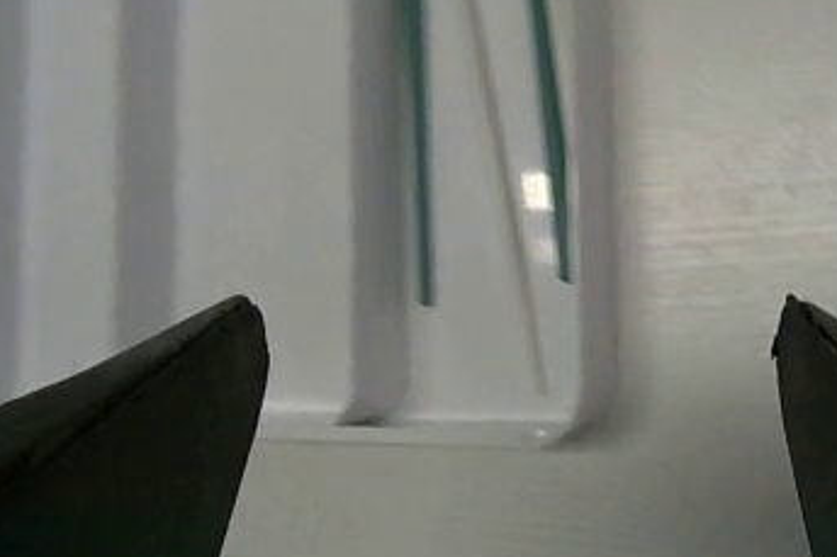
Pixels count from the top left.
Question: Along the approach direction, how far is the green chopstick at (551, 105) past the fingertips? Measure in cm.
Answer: 16.2

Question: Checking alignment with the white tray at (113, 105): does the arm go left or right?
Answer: left

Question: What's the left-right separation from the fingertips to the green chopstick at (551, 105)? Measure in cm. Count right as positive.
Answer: +0.2

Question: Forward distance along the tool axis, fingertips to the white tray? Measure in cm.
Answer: 20.1

